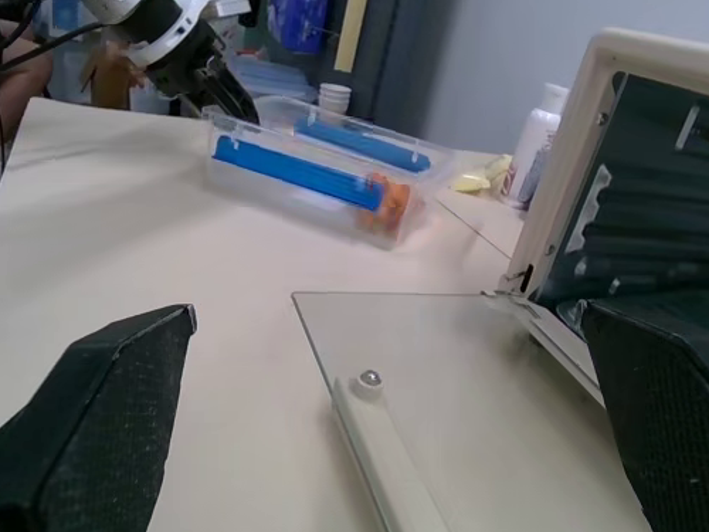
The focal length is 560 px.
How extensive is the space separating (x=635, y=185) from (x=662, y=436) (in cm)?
29.1

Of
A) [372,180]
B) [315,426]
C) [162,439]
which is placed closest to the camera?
[162,439]

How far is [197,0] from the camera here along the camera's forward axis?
1.483 feet

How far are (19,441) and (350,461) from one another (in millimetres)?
188

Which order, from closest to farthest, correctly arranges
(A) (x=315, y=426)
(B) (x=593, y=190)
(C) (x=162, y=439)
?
(C) (x=162, y=439), (A) (x=315, y=426), (B) (x=593, y=190)

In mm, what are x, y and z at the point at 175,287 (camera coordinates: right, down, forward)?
(-109, 13, 342)

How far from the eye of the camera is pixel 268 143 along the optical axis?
1.475 ft

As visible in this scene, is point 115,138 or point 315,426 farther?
point 115,138

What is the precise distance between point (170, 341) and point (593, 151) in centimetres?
28.0

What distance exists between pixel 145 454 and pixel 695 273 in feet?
1.373

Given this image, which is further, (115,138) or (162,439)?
(115,138)

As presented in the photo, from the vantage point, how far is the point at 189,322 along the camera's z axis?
0.322ft

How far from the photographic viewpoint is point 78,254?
0.346 metres

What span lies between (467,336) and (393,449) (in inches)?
5.22

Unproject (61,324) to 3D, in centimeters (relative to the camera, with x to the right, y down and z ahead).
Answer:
(-14.9, 3.0, 28.5)

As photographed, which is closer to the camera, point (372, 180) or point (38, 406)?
point (38, 406)

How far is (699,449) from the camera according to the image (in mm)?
68

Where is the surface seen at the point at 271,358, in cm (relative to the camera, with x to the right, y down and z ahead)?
(-4.3, 4.8, 29.1)

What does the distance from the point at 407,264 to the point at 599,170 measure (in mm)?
168

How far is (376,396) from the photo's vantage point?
250 mm

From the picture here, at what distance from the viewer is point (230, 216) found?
0.454 m

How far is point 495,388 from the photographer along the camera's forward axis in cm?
30.1

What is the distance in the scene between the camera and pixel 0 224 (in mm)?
351
